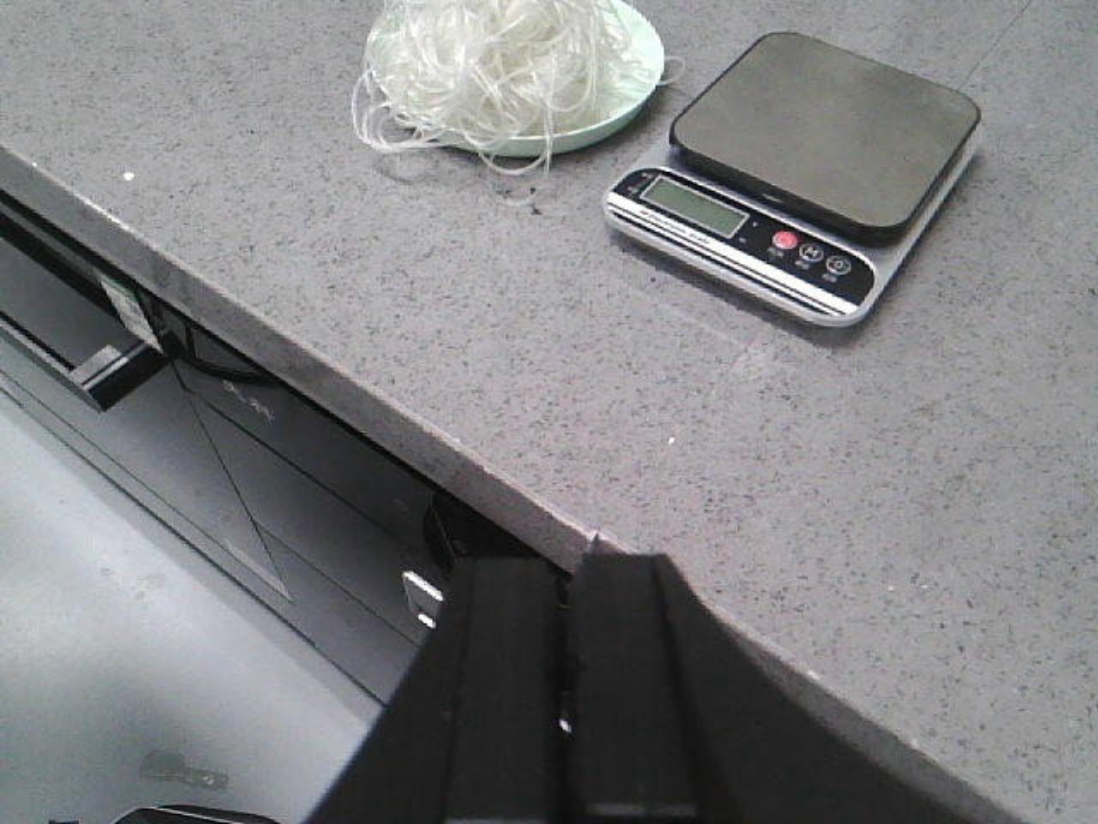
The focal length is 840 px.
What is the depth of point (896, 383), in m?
0.403
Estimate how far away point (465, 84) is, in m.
0.455
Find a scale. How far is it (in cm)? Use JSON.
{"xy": [795, 184], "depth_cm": 43.6}
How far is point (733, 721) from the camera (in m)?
0.075
